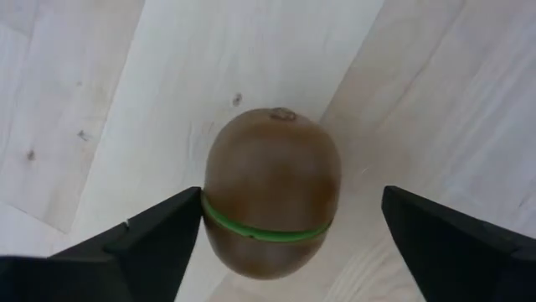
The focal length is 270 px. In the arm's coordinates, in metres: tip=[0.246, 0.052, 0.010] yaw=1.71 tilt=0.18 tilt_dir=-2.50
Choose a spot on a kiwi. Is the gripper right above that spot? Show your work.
Kiwi: at (272, 190)
Going straight down, the gripper lands at: (295, 201)
Offset right in the image ≈ -0.007 m
Offset up in the image ≈ 0.010 m
Image right, in the arm's axes = (cos(yaw), sin(yaw)) = (cos(1.71), sin(1.71)) = (-0.139, 0.990)
Image up, in the arm's axes = (-sin(yaw), cos(yaw)) = (-0.990, -0.139)
Move = offset right · image right + offset up · image up = -0.007 · (-0.139, 0.990) + 0.010 · (-0.990, -0.139) = (-0.009, -0.008) m
Goal = tip + move = (0.246, 0.052) + (-0.009, -0.008) = (0.237, 0.044) m
Length of the move = √((-0.009)² + (-0.008)²) = 0.012 m
Lined up (within 0.02 m)? 0.012 < 0.02, so yes
